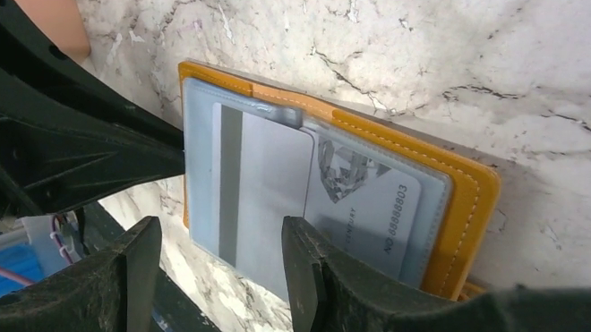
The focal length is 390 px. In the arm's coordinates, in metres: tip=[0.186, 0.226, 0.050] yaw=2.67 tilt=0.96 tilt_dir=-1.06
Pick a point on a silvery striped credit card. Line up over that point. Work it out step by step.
Silvery striped credit card: pixel (265, 186)
Where the gripper would land: (275, 200)
Gap right in the image: about -0.005 m
Gap up in the image: about 0.004 m
Image right, in the arm's axes = (cos(yaw), sin(yaw)) = (cos(2.67), sin(2.67)) = (-0.891, 0.454)
Image up, in the arm's axes = (-sin(yaw), cos(yaw)) = (-0.454, -0.891)
Move = gap right * image right + gap up * image up = -0.005 * (-0.891, 0.454) + 0.004 * (-0.454, -0.891) = (0.003, -0.006) m
Goal = tip + move = (0.186, 0.226) + (0.003, -0.006) = (0.189, 0.220) m
Distance to move = sqrt(0.003^2 + (-0.006)^2) = 0.007 m
Lined up to begin with (within 0.02 m)? 0.007 < 0.02, so yes
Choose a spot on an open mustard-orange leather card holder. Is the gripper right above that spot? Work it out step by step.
Open mustard-orange leather card holder: pixel (475, 195)
Where the gripper would land: (275, 200)
Gap right in the image: about 0.073 m
Gap up in the image: about 0.027 m
Image right, in the arm's axes = (cos(yaw), sin(yaw)) = (cos(2.67), sin(2.67)) = (-0.891, 0.454)
Image up, in the arm's axes = (-sin(yaw), cos(yaw)) = (-0.454, -0.891)
Move = gap right * image right + gap up * image up = 0.073 * (-0.891, 0.454) + 0.027 * (-0.454, -0.891) = (-0.077, 0.009) m
Goal = tip + move = (0.186, 0.226) + (-0.077, 0.009) = (0.109, 0.235) m
Distance to move = sqrt((-0.077)^2 + 0.009^2) = 0.078 m
Lined up (within 0.02 m)? 0.078 >= 0.02, so no
